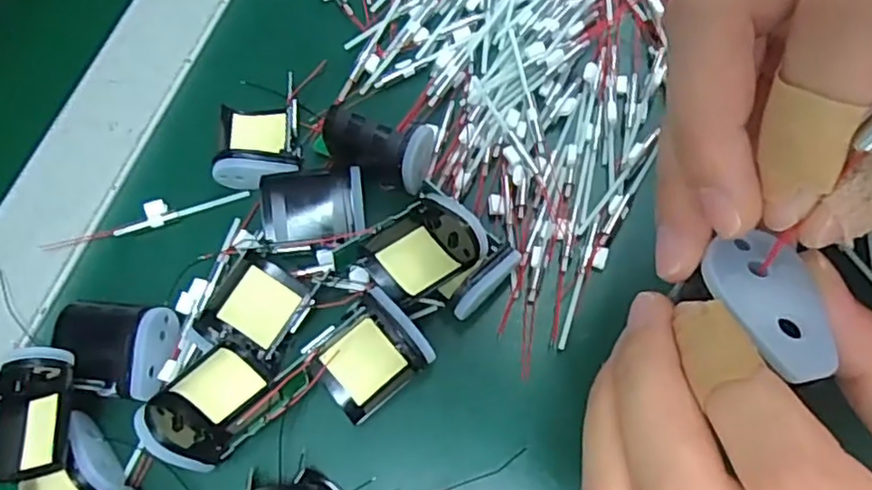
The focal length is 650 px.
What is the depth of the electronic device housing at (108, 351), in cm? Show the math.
Opposite edges: (51, 339), (179, 339)
Physical span ≈ 5.1 cm
Span in pixels = 179 - 51 = 128 px
Distance from the camera = focal length × physical span / span in pixels = 650 × 5.1 / 128 = 25.9 cm
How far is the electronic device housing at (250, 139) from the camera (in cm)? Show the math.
Opposite edges: (251, 112), (251, 190)
Physical span ≈ 3.5 cm
Span in pixels = 190 - 112 = 78 px
Distance from the camera = focal length × physical span / span in pixels = 650 × 3.5 / 78 = 29.2 cm
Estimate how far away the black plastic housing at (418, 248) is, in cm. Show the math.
Opposite edges: (383, 290), (475, 215)
Physical span ≈ 4.7 cm
Span in pixels = √((475 - 383)² + (290 - 215)²) = 119 px
Distance from the camera = focal length × physical span / span in pixels = 650 × 4.7 / 119 = 25.7 cm
